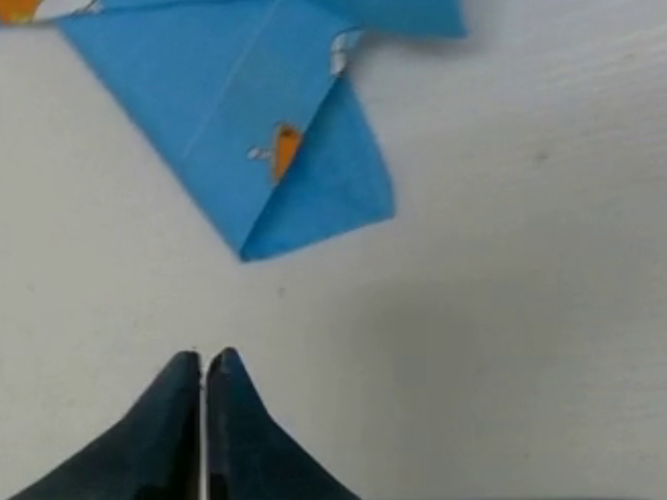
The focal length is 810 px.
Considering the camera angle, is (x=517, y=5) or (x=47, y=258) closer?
(x=517, y=5)

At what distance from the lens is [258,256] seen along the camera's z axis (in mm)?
245

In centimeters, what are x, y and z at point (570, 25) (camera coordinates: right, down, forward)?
(5.6, -5.3, 20.0)

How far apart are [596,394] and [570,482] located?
29 millimetres

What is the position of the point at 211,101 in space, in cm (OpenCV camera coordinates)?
(-3.5, -4.2, 22.8)

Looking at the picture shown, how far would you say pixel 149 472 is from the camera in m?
0.087

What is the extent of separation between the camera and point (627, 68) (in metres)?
0.199

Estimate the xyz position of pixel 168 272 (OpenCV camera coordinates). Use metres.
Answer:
(-0.054, 0.007, 0.260)

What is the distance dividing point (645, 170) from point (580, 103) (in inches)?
0.89

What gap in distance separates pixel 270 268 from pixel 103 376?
0.273 ft

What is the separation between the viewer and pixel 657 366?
0.218m

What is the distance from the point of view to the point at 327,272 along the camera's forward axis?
0.789 feet

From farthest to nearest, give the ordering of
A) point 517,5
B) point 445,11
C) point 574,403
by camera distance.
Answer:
point 574,403
point 517,5
point 445,11

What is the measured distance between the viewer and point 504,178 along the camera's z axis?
0.216 m

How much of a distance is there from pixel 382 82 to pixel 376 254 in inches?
1.90

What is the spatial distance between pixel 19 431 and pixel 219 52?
177 mm

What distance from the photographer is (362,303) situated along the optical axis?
24.0cm

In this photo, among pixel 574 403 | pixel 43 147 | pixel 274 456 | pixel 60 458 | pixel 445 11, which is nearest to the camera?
pixel 274 456

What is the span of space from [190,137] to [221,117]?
13 millimetres

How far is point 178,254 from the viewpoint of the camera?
0.256 meters

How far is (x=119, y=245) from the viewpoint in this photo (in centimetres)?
26.3

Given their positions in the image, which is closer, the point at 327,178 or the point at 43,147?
the point at 327,178

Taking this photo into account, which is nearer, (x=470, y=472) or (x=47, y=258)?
(x=470, y=472)
